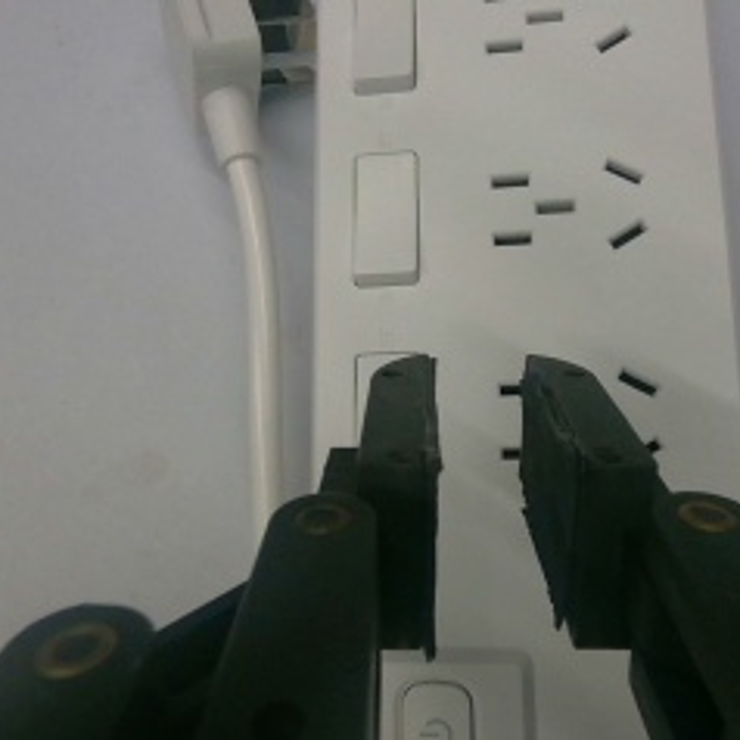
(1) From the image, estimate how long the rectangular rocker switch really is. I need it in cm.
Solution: Approx. 3 centimeters.
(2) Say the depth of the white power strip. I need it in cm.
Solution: Approx. 14 centimeters.
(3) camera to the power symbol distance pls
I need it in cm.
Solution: Approx. 13 centimeters.
